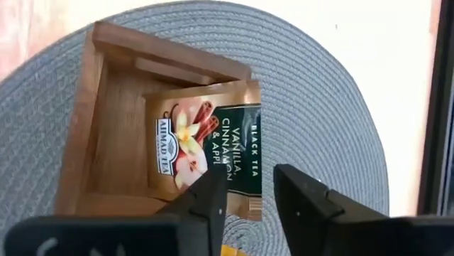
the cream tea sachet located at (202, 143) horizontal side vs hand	Left
